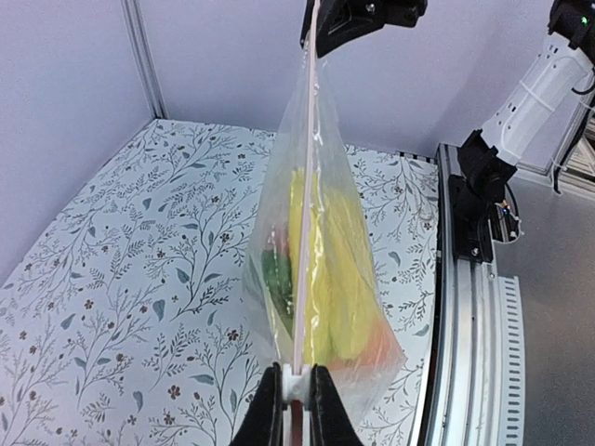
Query: Find the depth of point 467,251. Use centimetres.
Result: 44.0 centimetres
Query: i need the depth for point 134,181
Use centimetres.
Result: 58.6 centimetres
Query: Which object lies further away from the lens, point 108,286 or point 507,207?
Result: point 507,207
